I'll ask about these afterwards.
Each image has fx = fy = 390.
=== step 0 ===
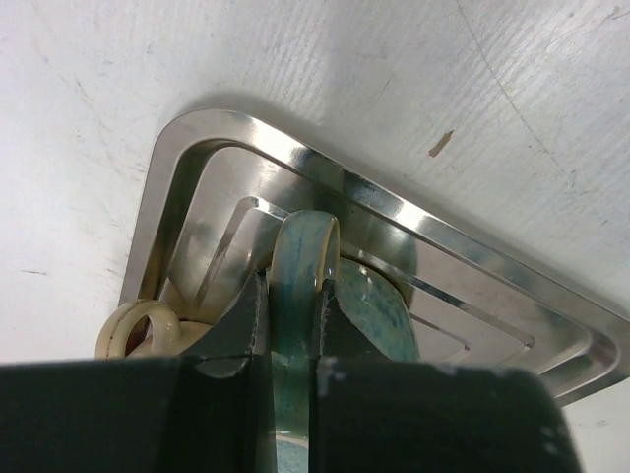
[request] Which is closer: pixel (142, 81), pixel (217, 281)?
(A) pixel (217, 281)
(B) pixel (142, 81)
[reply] (B)
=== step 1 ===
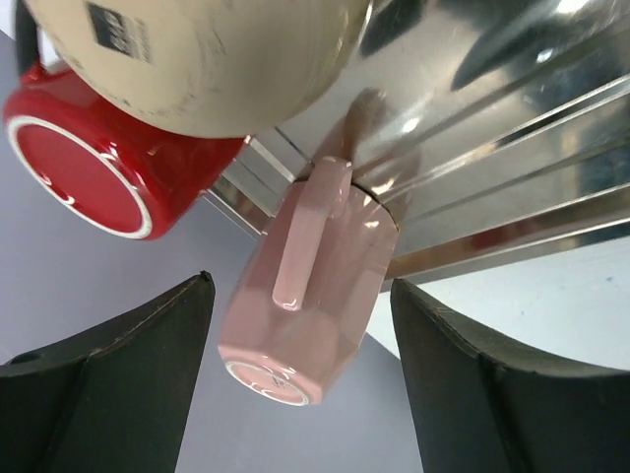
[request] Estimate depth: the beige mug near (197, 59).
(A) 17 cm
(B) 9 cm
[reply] (B)
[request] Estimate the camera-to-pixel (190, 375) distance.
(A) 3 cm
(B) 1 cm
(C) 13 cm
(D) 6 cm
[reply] (C)
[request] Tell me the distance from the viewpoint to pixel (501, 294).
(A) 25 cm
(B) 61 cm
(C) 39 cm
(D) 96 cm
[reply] (A)
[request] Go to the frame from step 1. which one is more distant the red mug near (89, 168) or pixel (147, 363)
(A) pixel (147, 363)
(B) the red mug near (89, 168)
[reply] (B)
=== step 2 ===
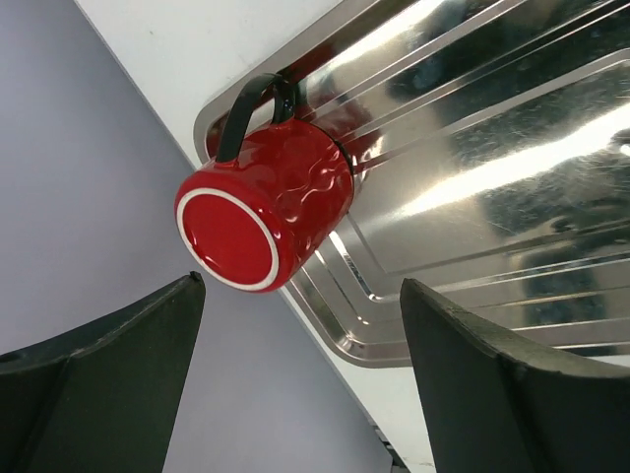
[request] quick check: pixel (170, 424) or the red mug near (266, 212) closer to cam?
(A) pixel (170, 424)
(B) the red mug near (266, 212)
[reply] (A)
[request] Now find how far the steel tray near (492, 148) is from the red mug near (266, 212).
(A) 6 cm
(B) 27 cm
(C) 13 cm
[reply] (C)
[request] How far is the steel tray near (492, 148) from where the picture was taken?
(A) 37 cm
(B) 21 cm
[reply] (B)
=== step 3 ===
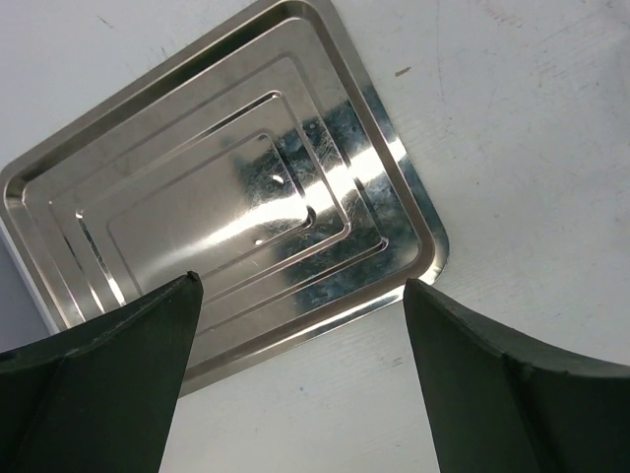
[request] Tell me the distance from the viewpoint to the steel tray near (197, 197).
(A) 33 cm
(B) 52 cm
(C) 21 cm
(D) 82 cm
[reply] (A)
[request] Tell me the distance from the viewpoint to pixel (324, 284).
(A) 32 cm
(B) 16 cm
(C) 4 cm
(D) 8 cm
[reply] (A)
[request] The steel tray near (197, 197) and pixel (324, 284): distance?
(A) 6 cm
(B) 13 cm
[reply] (B)
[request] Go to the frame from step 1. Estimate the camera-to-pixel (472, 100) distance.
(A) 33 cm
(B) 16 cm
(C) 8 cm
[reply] (B)
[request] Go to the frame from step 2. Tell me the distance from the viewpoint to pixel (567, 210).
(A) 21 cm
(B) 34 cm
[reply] (A)
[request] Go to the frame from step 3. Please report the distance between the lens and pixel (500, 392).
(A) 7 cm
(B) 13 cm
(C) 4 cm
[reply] (A)
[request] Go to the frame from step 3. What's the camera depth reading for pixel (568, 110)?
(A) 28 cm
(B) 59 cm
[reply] (A)
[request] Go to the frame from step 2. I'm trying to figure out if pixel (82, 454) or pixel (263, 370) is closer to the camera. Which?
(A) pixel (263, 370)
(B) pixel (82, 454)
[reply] (B)
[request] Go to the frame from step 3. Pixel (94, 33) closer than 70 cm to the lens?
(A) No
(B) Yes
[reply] (B)
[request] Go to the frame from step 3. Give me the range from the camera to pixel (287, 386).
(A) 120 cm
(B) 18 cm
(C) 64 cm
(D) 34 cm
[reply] (D)
